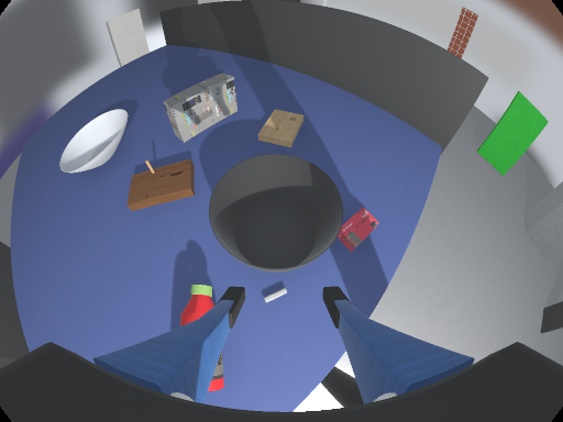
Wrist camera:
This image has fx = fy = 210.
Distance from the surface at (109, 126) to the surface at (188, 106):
32 cm
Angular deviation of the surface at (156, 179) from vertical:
88 deg
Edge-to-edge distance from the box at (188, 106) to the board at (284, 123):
10 cm
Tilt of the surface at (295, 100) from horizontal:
0 deg
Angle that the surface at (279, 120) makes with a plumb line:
90 deg
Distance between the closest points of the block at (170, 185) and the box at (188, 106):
9 cm
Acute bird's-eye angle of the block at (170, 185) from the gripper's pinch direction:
15 deg
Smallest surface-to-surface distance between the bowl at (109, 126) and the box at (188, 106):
12 cm
